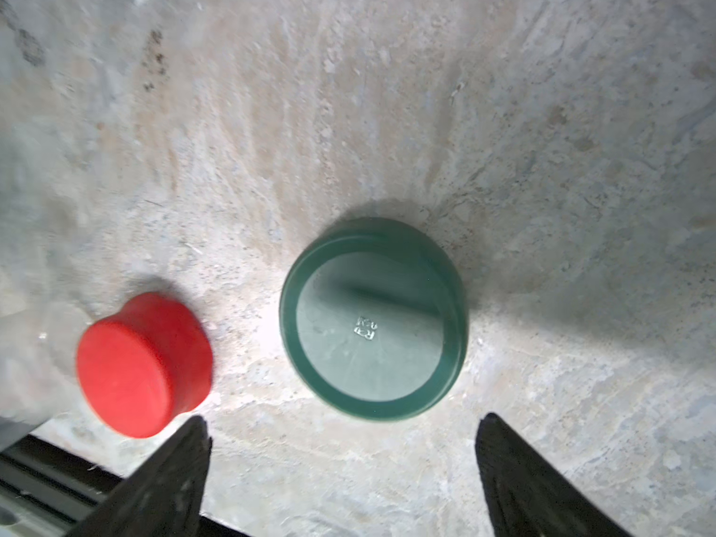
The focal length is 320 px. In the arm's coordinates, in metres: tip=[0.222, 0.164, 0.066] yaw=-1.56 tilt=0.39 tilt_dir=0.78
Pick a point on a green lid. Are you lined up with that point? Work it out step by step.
Green lid: pixel (373, 298)
Going straight down, the gripper lands at: (362, 366)
Error right in the image ≈ 0.003 m
Error up in the image ≈ 0.027 m
Image right, in the arm's axes = (cos(yaw), sin(yaw)) = (cos(-1.56), sin(-1.56)) = (0.011, -1.000)
Image up, in the arm's axes = (-sin(yaw), cos(yaw)) = (1.000, 0.011)
Move = error right × image right + error up × image up = 0.003 × (0.011, -1.000) + 0.027 × (1.000, 0.011) = (0.027, -0.003) m
Target = tip + move = (0.222, 0.164) + (0.027, -0.003) = (0.249, 0.161) m
Distance to move = √(0.027² + (-0.003)²) = 0.027 m
Lined up (within 0.02 m)? 0.027 ≥ 0.02, so no
